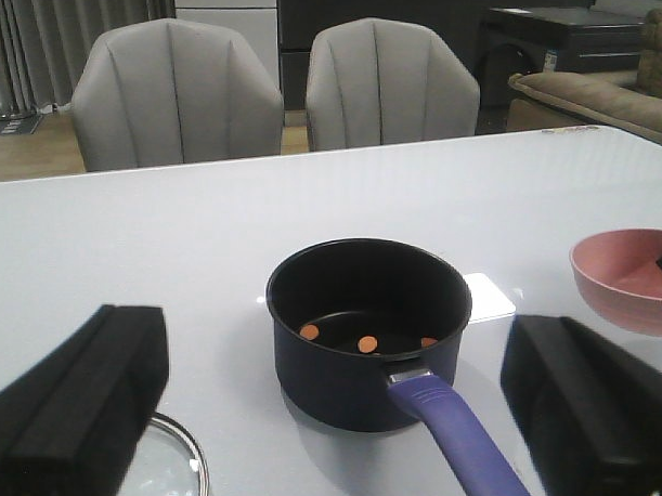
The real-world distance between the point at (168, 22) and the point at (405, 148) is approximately 73.9 centimetres.
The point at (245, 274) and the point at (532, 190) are 49.1 centimetres apart.
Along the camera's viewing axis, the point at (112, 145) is 125.1 centimetres out.
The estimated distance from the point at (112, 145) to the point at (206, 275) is 78.1 centimetres.
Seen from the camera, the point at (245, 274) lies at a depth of 62.0 centimetres.
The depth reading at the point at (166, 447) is 41.4 centimetres.
